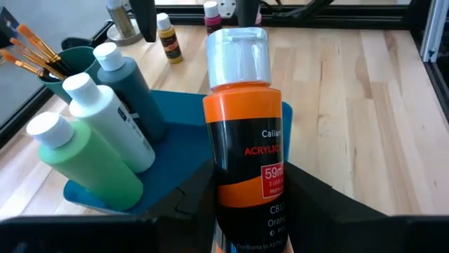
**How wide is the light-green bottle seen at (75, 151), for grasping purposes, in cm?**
5.0 centimetres

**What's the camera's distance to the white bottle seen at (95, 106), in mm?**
238 millimetres

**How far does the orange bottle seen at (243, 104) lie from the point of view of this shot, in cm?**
8.1 centimetres

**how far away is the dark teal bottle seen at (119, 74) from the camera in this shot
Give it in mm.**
269 millimetres

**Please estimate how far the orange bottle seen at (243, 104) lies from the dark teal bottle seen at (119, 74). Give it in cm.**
23.7 centimetres

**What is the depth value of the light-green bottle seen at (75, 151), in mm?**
207 millimetres

